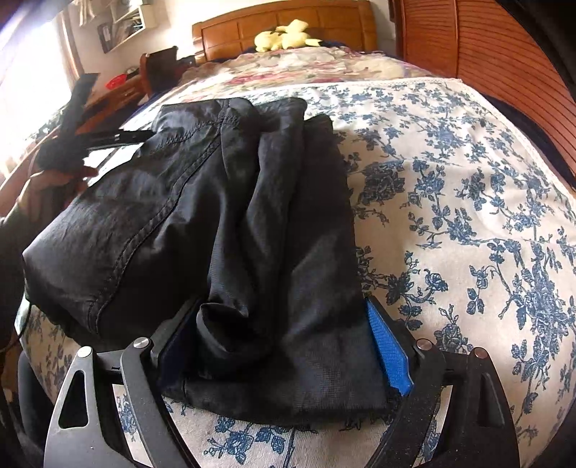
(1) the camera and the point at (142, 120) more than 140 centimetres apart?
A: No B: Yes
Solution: A
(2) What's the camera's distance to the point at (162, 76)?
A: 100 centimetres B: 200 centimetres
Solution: A
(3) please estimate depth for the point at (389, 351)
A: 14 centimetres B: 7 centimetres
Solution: B
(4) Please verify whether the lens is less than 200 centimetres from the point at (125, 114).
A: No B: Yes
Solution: B
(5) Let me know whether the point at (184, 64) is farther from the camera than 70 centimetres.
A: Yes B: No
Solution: A
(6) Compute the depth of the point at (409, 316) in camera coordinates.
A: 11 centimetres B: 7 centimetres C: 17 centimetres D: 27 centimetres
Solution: A
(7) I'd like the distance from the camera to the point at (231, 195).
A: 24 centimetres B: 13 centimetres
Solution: B
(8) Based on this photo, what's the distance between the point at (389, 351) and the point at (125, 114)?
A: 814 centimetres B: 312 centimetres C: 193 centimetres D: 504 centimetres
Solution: C
